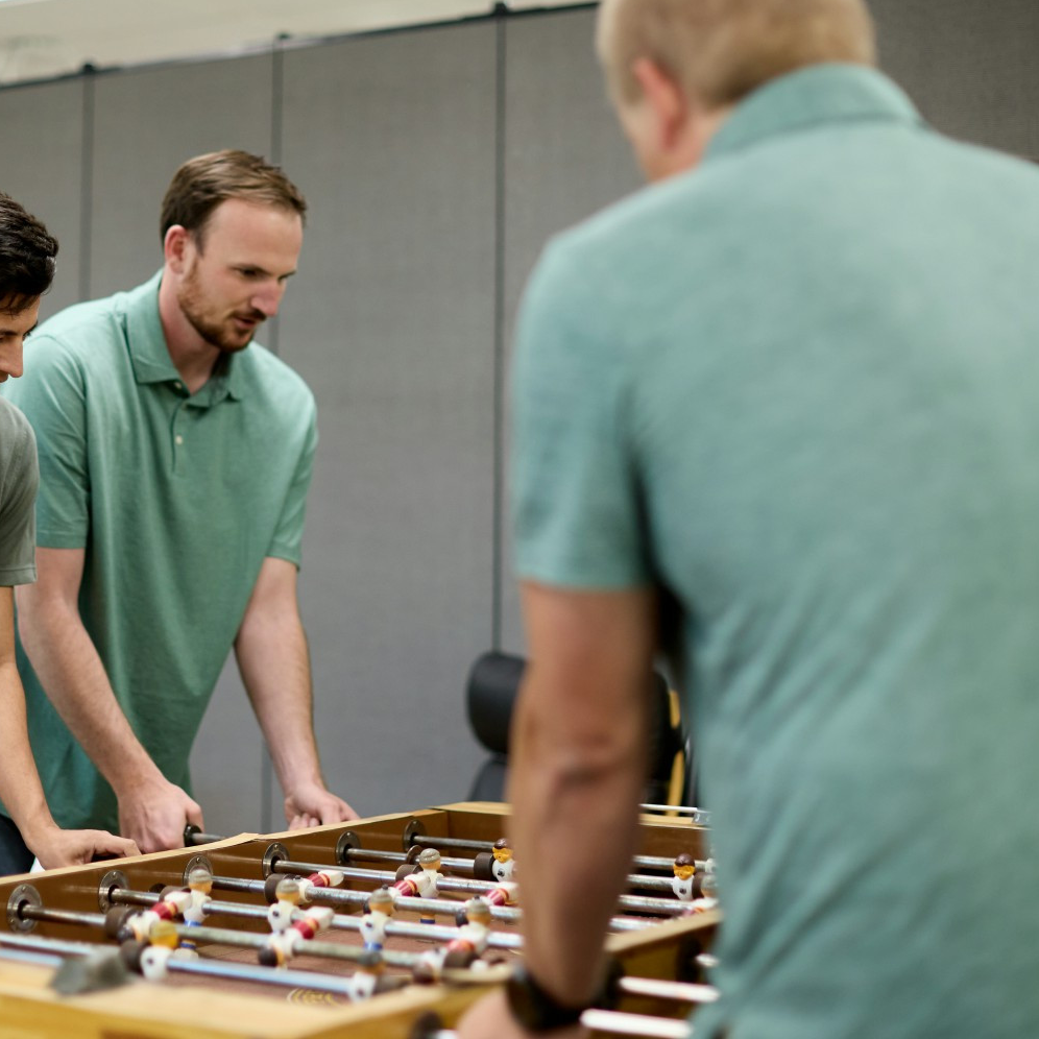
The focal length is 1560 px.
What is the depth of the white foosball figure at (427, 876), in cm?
193.4
